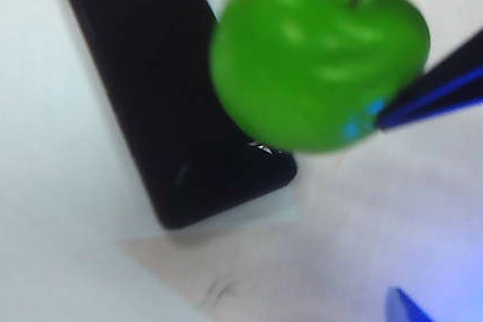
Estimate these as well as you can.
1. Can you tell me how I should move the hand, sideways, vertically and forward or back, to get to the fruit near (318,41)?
right 3.6 cm, up 0.8 cm, forward 9.6 cm
